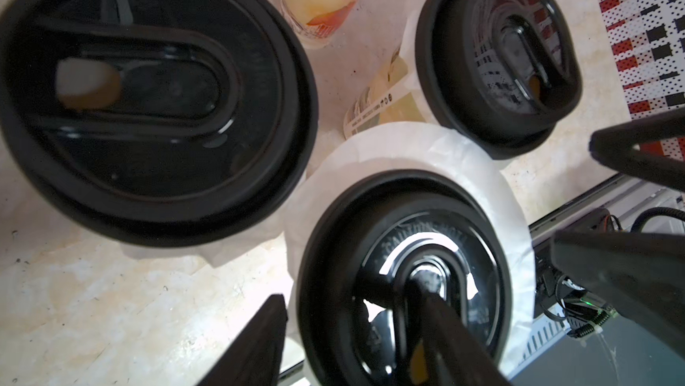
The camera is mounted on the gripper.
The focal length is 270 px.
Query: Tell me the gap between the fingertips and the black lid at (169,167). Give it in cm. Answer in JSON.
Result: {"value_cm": 7.3}
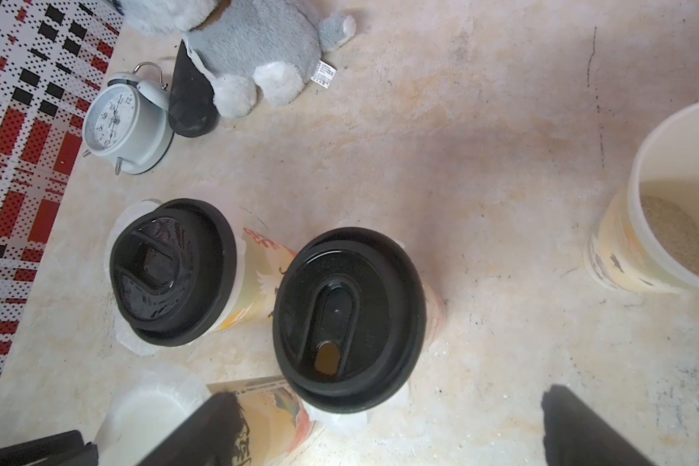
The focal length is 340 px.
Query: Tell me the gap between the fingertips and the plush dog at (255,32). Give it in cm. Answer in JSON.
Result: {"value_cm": 40.3}
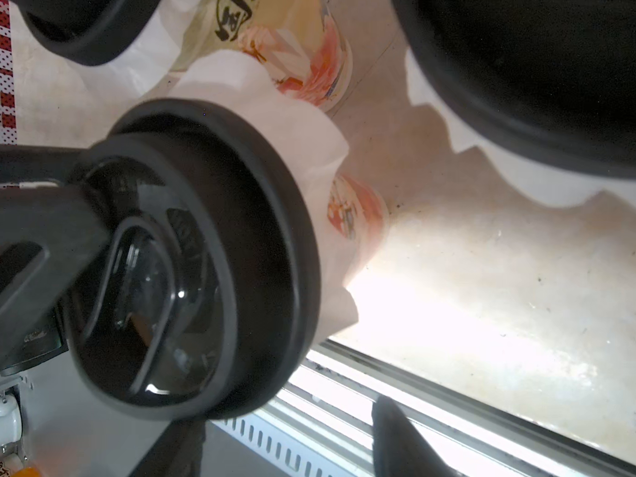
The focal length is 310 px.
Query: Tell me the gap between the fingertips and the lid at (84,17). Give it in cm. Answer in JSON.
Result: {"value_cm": 12.6}
